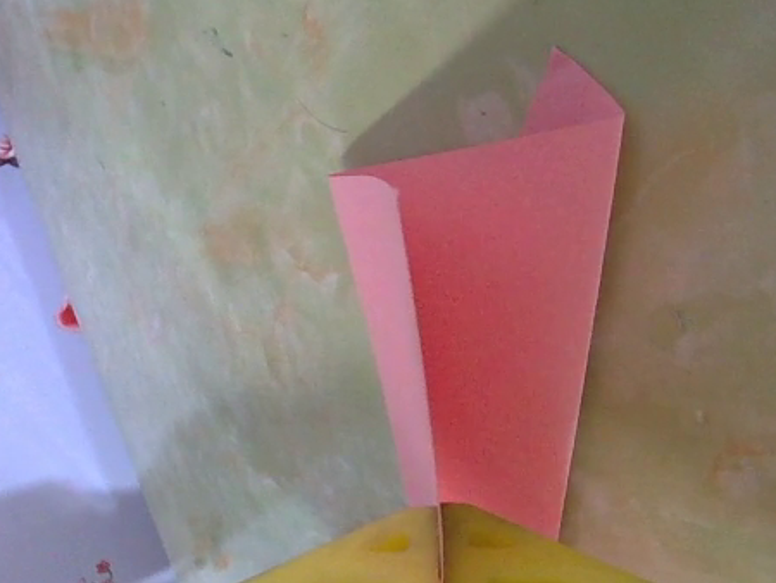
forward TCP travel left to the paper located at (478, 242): 1.0 inches
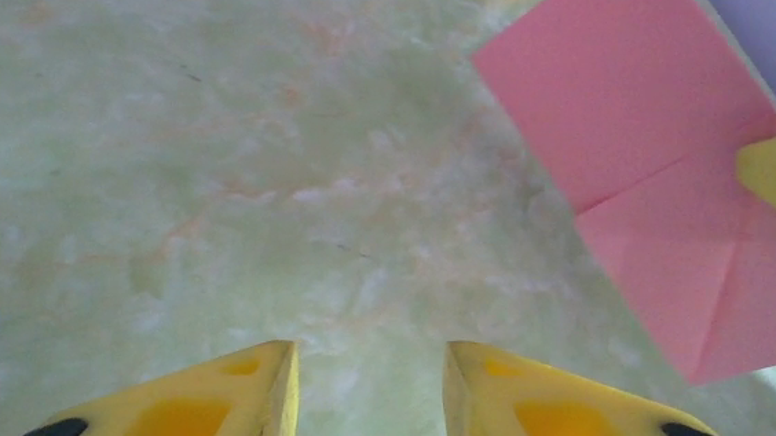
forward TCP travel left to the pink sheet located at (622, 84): 6.6 inches
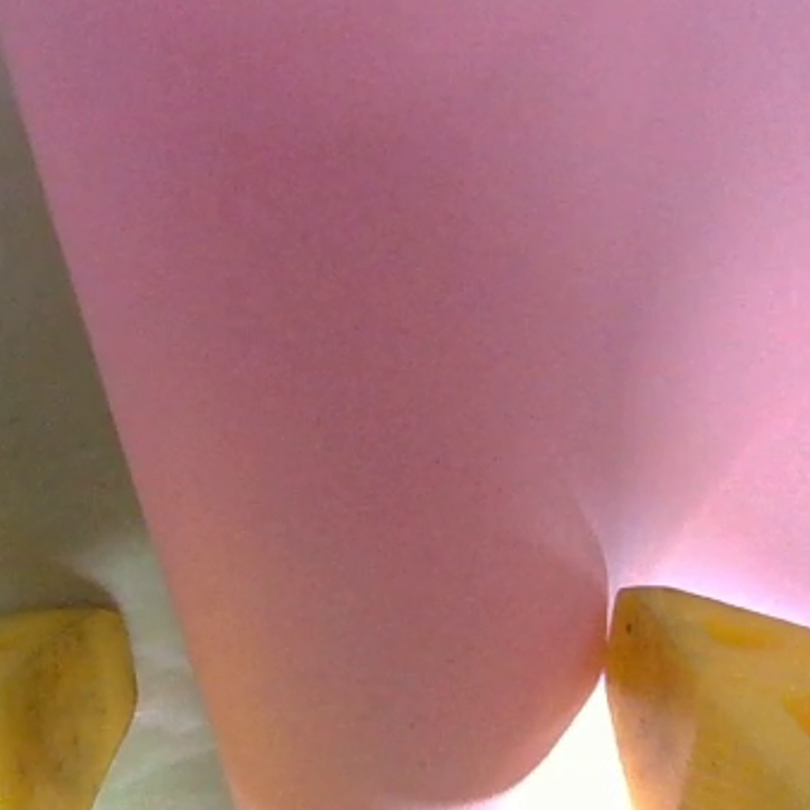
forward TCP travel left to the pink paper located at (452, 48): 0.4 inches
